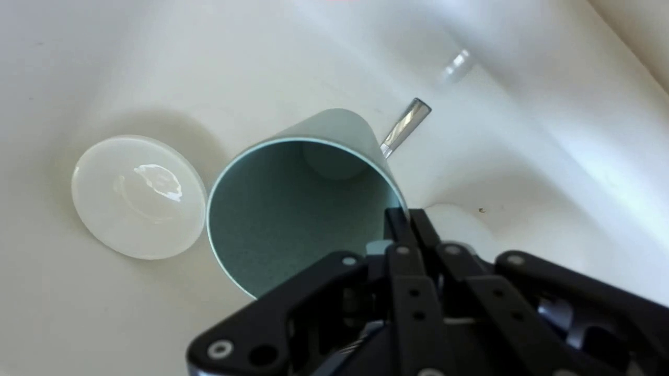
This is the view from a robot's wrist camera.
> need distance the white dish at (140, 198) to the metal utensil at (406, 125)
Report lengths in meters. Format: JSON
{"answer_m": 0.301}
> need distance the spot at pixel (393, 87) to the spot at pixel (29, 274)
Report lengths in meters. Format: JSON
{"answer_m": 0.387}
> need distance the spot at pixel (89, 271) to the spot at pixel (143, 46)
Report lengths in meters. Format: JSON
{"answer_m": 0.237}
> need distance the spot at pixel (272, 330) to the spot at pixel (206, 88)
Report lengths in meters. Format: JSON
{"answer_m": 0.347}
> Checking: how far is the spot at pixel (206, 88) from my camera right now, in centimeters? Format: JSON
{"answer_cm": 38.8}
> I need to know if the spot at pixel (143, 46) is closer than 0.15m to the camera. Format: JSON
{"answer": false}
